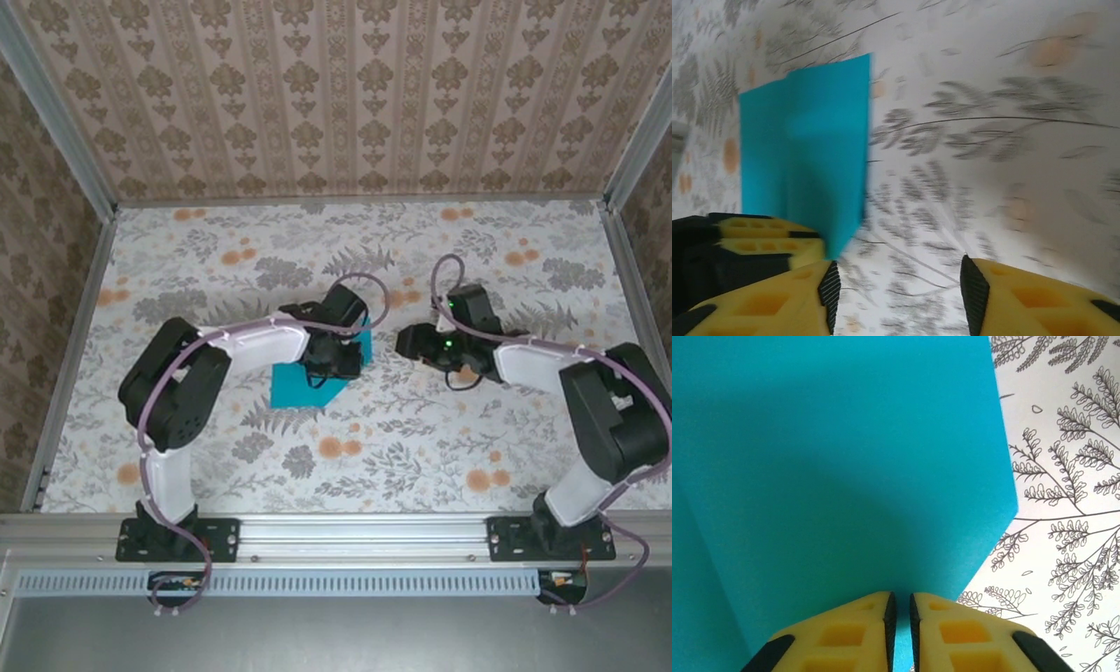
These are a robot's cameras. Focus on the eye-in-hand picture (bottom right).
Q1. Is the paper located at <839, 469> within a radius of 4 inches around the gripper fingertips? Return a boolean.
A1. true

